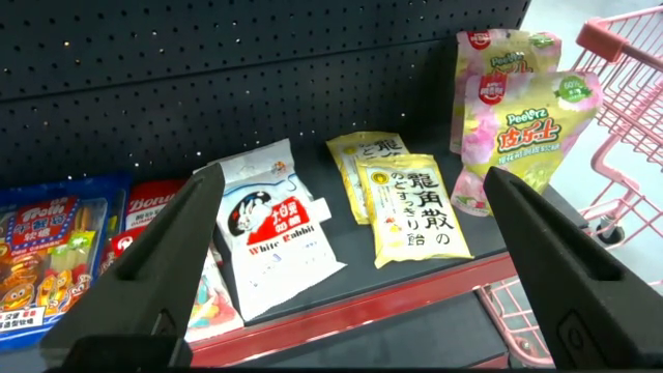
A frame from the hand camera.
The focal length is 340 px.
Give me the depth of the surface at (266, 63).
=> About 47.8 cm.
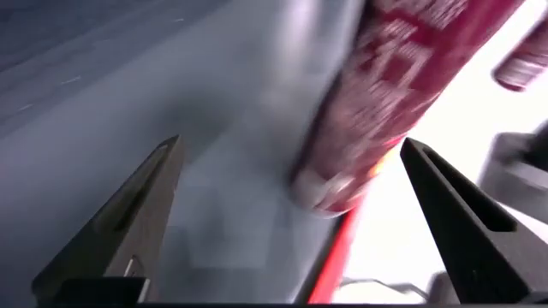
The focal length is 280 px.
Give me the depth of the surface at (94, 174).
=> About 24.5 cm.
